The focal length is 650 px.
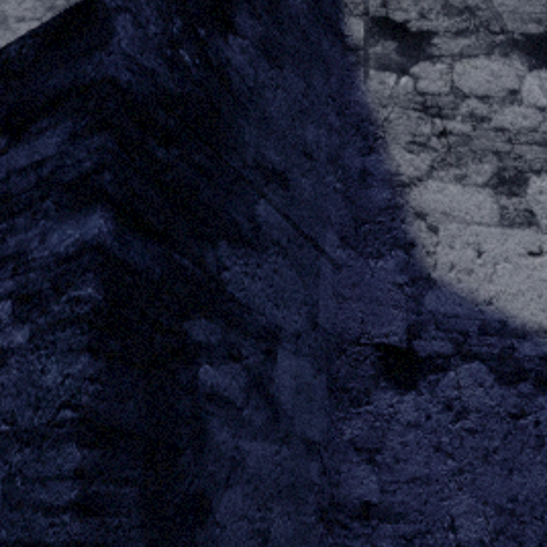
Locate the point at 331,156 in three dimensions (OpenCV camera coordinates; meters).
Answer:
(0.22, -0.46, 2.86)

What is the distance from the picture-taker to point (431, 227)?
2952 mm

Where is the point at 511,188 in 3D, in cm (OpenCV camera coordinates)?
(102, -34, 310)

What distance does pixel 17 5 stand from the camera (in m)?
5.78

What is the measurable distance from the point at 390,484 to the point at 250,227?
116 centimetres

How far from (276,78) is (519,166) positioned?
4.20ft

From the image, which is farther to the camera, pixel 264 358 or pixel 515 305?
pixel 515 305

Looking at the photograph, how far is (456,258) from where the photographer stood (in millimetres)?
2923

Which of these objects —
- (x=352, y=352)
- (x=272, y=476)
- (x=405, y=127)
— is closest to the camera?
(x=272, y=476)

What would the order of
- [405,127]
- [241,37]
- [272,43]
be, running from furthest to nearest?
[405,127] > [272,43] > [241,37]

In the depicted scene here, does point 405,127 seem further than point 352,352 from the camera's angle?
Yes

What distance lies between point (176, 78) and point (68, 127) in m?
0.36

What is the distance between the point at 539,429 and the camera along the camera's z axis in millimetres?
2725

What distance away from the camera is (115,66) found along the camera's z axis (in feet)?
5.48

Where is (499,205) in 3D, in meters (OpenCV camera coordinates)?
(0.96, -0.27, 3.06)

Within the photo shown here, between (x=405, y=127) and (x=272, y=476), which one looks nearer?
(x=272, y=476)

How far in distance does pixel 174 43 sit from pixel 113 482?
1.22 m

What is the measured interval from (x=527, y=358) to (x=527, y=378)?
0.09m

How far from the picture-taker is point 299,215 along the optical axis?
2484mm

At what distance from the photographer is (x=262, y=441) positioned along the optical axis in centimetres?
205

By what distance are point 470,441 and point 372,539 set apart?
1.87 ft

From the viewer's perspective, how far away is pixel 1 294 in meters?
1.62

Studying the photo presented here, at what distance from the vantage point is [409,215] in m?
2.95
